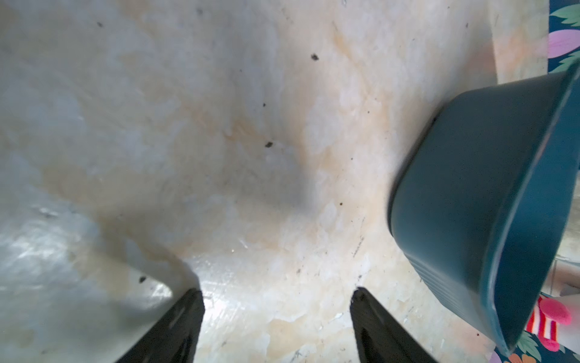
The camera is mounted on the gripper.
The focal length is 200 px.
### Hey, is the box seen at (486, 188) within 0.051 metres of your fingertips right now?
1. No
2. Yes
1

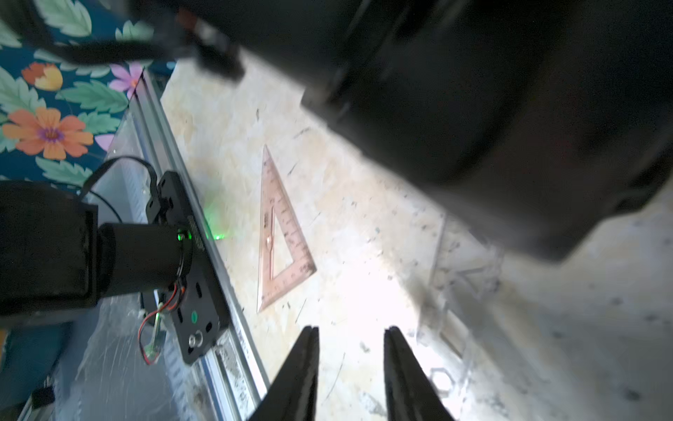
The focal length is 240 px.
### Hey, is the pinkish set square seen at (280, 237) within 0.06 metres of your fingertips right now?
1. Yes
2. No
2

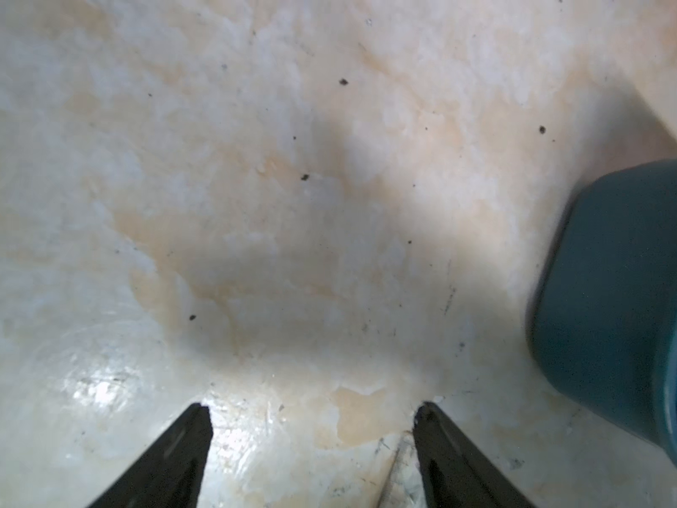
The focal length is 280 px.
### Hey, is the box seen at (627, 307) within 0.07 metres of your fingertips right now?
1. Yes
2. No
2

